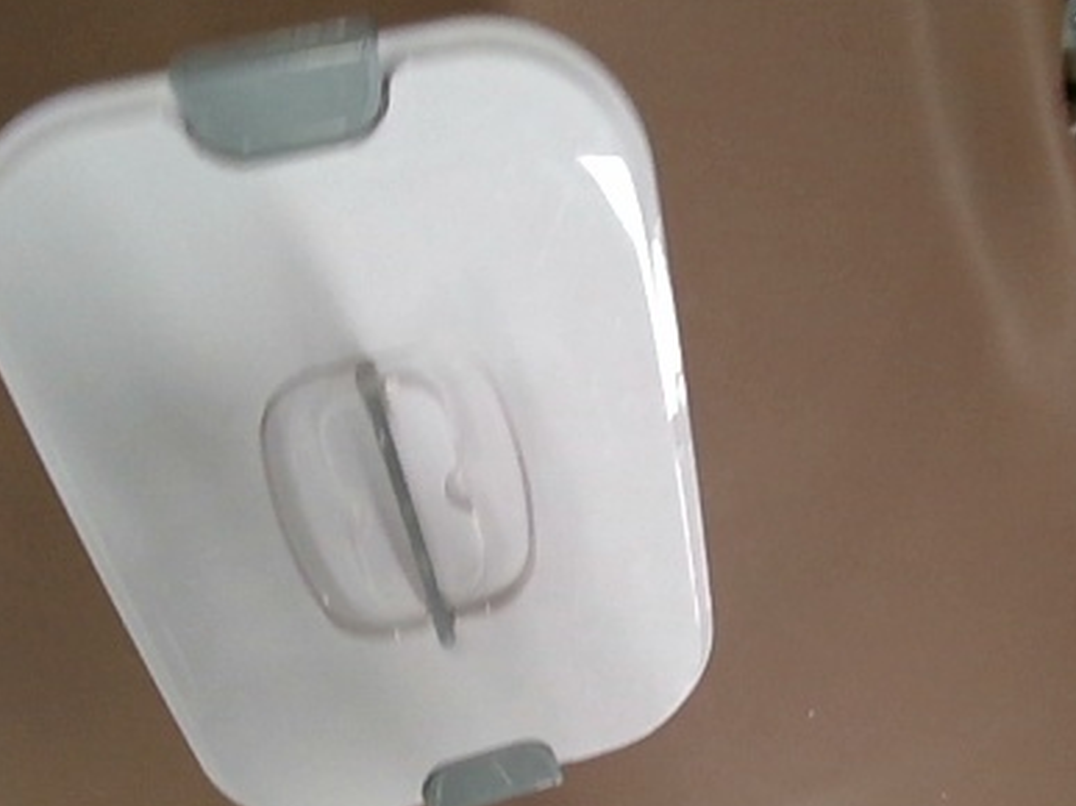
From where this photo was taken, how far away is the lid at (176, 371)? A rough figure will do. 15in
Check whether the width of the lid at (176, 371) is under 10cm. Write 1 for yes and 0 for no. 0
